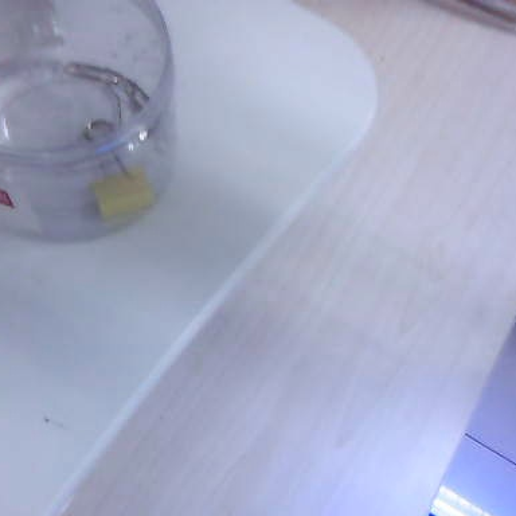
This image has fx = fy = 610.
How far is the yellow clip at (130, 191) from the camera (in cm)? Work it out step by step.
Actual size ~ 2.5 cm
Edges: (97, 202), (150, 185)
Size in pixels = sqrt((150 - 97)**2 + (202 - 185)**2) = 56 px
Depth = focal length * actual size / size in pixels = 610 * 2.5 / 56 = 27.2 cm
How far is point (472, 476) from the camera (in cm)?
110.4
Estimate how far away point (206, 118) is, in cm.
30.6
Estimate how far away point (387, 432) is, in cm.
32.7
